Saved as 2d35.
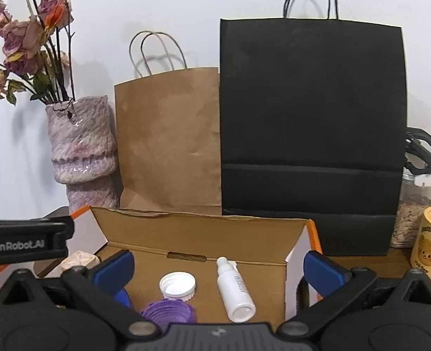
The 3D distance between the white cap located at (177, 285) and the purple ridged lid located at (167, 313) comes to 4.9 centimeters.
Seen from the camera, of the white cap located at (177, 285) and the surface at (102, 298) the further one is the white cap located at (177, 285).
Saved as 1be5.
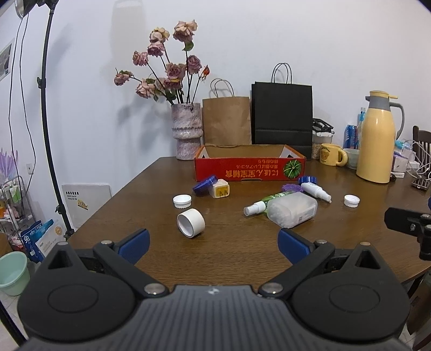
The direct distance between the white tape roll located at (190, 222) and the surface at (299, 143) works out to 65.6 centimeters.
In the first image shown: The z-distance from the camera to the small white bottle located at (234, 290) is 24.6 centimeters.
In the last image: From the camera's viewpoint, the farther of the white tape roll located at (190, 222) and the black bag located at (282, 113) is the black bag.
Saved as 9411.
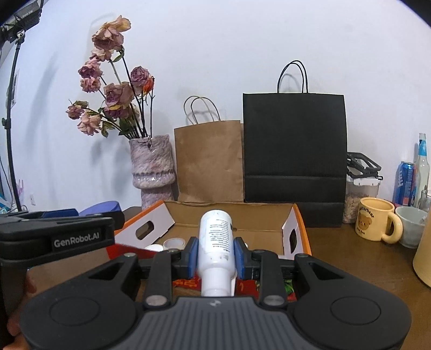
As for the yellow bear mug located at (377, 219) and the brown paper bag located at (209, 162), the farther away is the brown paper bag.
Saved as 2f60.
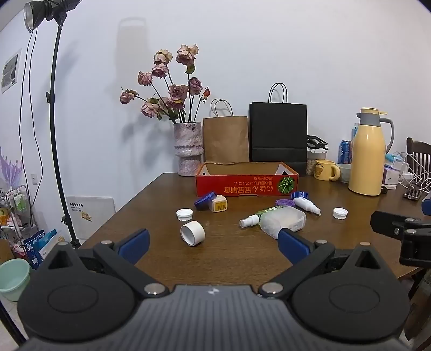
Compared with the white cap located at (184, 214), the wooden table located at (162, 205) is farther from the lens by 10.2 centimeters.
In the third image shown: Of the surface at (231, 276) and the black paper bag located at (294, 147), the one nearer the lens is the surface at (231, 276).
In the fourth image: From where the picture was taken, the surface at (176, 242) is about 38.9 centimeters away.
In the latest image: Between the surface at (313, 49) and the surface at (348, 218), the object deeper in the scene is the surface at (313, 49).
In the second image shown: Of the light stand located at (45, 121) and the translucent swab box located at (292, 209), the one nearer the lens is the translucent swab box.
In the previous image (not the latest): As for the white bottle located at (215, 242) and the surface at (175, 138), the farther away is the surface at (175, 138).
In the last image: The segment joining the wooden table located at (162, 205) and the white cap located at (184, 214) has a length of 13.2 centimeters.
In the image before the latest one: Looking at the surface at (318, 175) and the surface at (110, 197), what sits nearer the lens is the surface at (318, 175).
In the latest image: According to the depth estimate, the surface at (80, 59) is 86.7 centimeters from the camera.
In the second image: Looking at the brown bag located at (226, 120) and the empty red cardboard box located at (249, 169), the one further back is the brown bag.
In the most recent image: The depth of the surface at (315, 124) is 90.7 centimeters.
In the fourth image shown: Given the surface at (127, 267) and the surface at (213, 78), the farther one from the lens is the surface at (213, 78).
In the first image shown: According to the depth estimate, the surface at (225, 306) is 23.9 centimeters from the camera.
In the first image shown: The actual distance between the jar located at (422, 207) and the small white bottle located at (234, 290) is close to 30.0 centimeters.
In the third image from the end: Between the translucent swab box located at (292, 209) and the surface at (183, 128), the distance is 58.8 centimeters.
